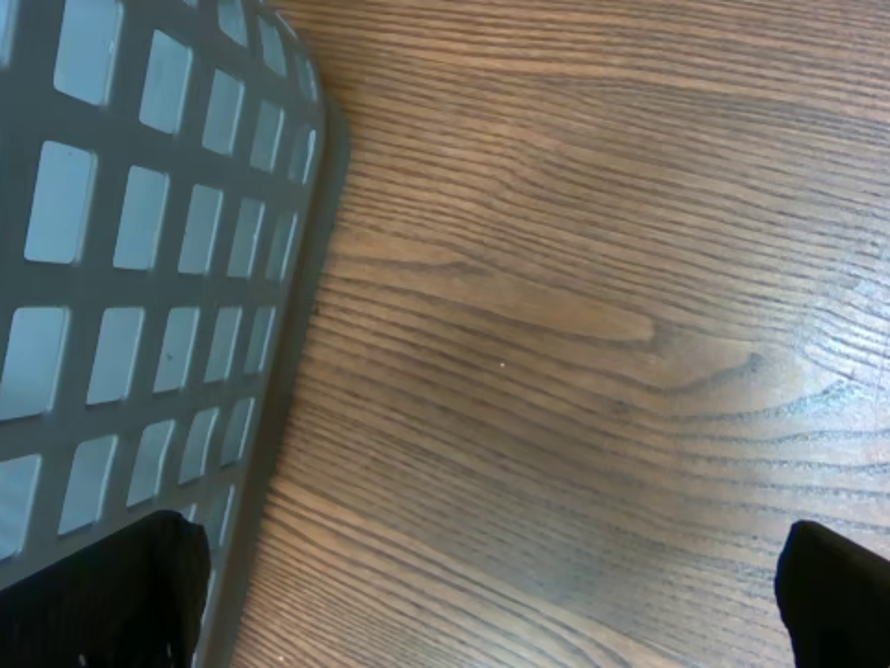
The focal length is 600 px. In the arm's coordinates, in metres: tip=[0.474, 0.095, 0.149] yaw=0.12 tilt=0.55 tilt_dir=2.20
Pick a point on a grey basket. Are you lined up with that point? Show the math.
Grey basket: at (119, 136)
Where the gripper would land: (593, 427)
Offset right in the picture ≈ -0.093 m
Offset up in the picture ≈ 0.080 m
Picture right, in the arm's axes = (cos(yaw), sin(yaw)) = (cos(0.12), sin(0.12)) = (0.993, 0.120)
Picture up, in the arm's axes = (-sin(yaw), cos(yaw)) = (-0.120, 0.993)
Move = offset right × picture right + offset up × picture up = -0.093 × (0.993, 0.120) + 0.080 × (-0.120, 0.993) = (-0.102, 0.068) m
New position = tip + move = (0.474, 0.095) + (-0.102, 0.068) = (0.372, 0.163) m
Distance to move = √((-0.102)² + 0.068²) = 0.123 m
Lined up (within 0.02 m)? 0.123 ≥ 0.02, so no
